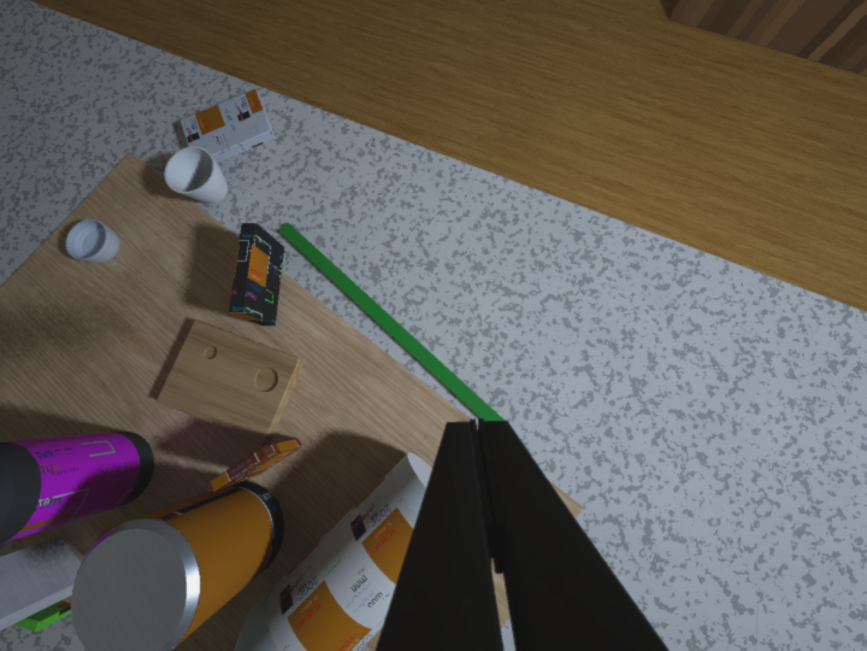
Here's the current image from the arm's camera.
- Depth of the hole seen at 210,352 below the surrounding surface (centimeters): 0.3 cm
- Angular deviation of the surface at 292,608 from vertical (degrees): 60°
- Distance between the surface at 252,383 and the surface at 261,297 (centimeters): 7.5 cm
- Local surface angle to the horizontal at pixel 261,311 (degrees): 90°
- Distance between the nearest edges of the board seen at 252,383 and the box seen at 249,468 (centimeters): 1.0 cm
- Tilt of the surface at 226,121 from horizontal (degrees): 0°
